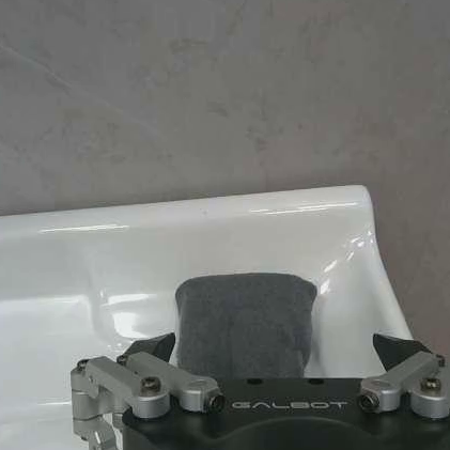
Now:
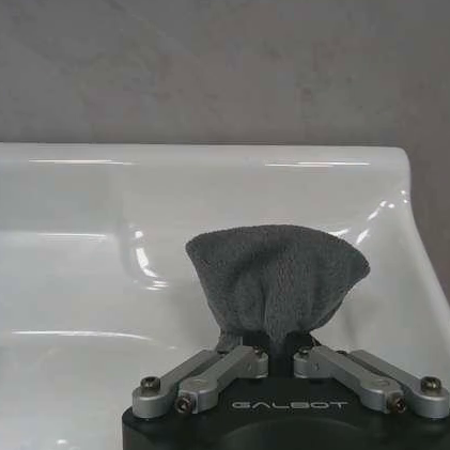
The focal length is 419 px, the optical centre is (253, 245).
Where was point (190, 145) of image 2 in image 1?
[152, 203]
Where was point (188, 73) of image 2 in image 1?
[140, 137]
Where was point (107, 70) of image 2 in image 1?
[59, 142]
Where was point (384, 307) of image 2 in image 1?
[357, 351]
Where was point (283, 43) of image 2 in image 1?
[229, 100]
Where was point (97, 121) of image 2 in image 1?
[57, 189]
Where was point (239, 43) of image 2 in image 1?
[186, 104]
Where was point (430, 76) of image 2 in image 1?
[382, 114]
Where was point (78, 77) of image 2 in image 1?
[31, 152]
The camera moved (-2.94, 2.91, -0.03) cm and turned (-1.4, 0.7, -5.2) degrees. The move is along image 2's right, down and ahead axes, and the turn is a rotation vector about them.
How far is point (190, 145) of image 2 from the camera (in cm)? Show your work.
Same point in image 1: (152, 203)
Lens distortion: small
Without the rotation = (152, 203) rotated by (1.4, -0.7, 5.2) degrees = (151, 183)
Disparity in x = 151 - 190 = -39 px
Pixels from centre = 151 - 253 = -102 px
Depth = (focal length * move right - pixels from centre * move ahead) / disparity = (419 * (-2.94) - (-102) * (-0.03)) / (-39) = (-1231.86 - 3.06) / (-39) = -1234.92 / (-39) = 31.7 cm
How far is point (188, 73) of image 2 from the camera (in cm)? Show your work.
Same point in image 1: (140, 137)
Lens distortion: small
Without the rotation = (140, 137) rotated by (1.4, -0.7, 5.2) degrees = (145, 115)
Disparity in x = 145 - 188 = -43 px
Pixels from centre = 145 - 253 = -108 px
Depth = (focal length * move right - pixels from centre * move ahead) / disparity = (419 * (-2.94) - (-108) * (-0.03)) / (-43) = (-1231.86 - 3.24) / (-43) = -1235.1 / (-43) = 28.7 cm
